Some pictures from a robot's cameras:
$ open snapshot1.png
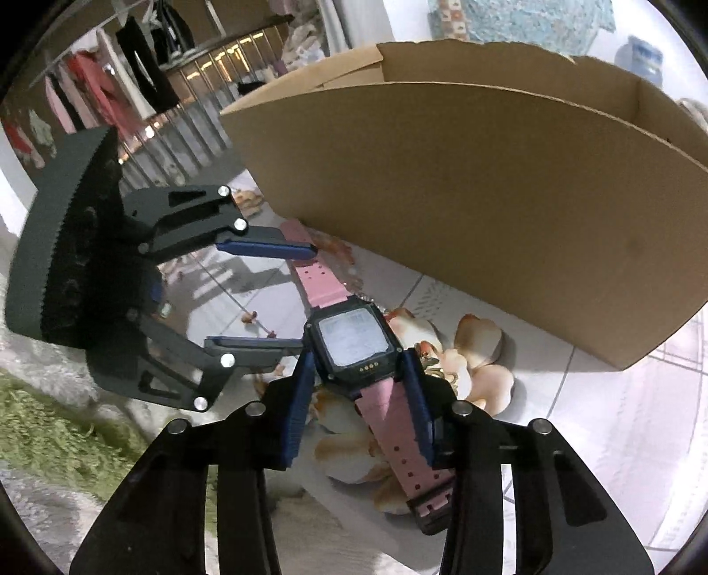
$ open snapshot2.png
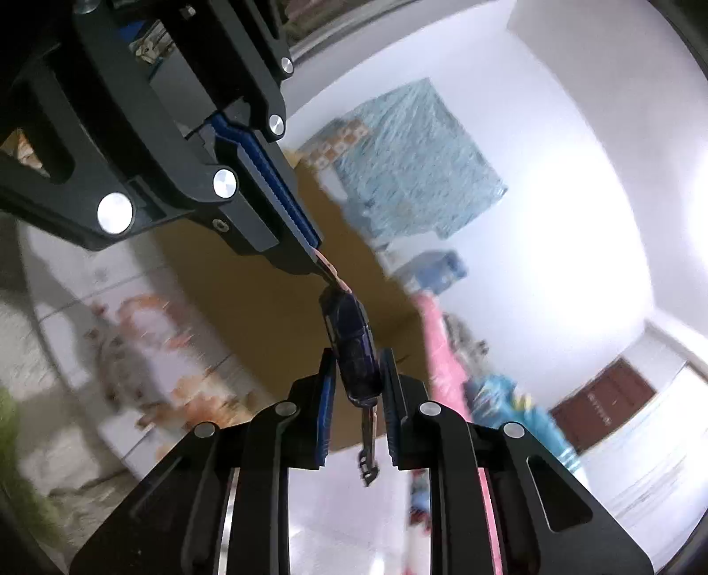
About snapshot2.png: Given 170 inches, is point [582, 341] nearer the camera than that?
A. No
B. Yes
B
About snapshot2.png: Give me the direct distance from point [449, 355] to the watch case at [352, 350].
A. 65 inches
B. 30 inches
B
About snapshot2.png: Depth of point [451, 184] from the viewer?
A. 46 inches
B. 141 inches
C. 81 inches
C
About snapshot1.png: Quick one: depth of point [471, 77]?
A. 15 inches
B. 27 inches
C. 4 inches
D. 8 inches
D
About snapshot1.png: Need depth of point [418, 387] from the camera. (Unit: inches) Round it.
4 inches
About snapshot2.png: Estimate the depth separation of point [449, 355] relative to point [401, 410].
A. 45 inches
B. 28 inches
B
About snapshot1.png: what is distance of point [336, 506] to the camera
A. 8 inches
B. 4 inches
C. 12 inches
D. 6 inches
B
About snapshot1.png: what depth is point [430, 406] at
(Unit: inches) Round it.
3 inches
